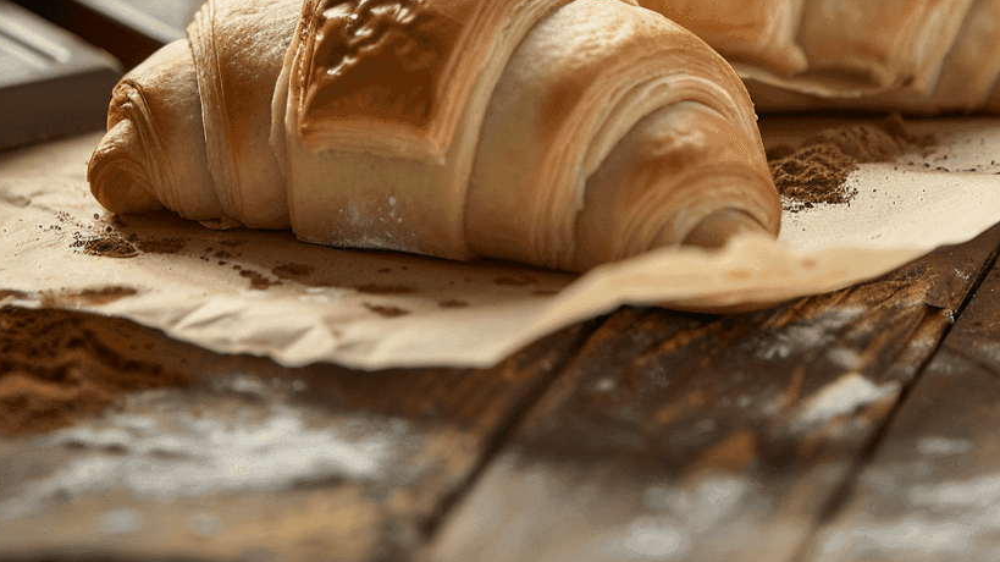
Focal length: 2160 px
**Tell me the distance between the camera and the croissant at column 440, row 109. A rough figure will do. Tell me briefly.**
Close to 346 millimetres.

